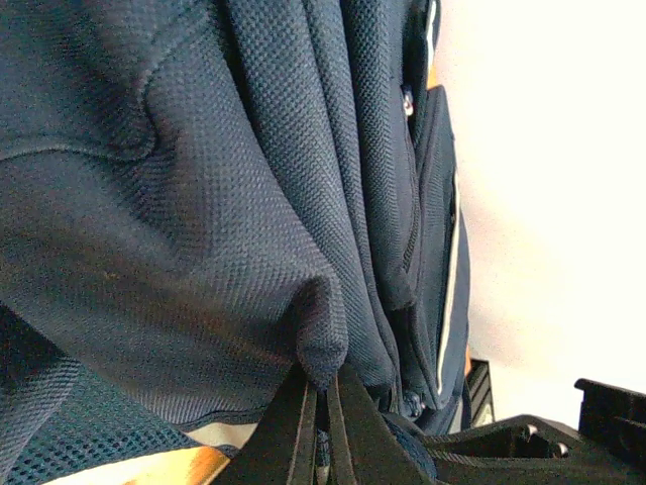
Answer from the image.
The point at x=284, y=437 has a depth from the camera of 61 mm.
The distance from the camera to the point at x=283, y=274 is 95 mm.
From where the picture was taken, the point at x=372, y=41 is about 120 mm away.
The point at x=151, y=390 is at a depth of 119 mm.
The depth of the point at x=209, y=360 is 112 mm.
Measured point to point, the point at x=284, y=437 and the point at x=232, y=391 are 58 mm apart.
